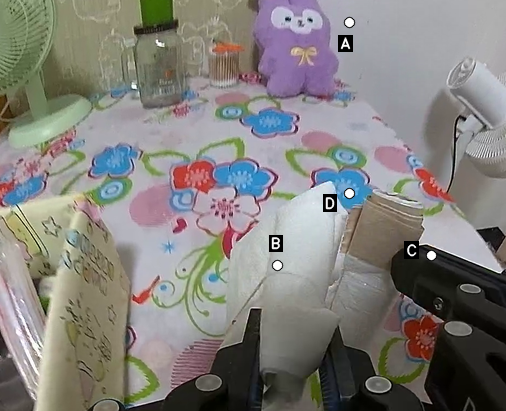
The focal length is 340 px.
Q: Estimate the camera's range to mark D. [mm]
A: roughly 343 mm
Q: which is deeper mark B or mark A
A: mark A
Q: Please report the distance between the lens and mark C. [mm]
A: roughly 118 mm
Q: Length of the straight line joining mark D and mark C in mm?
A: roughly 229 mm
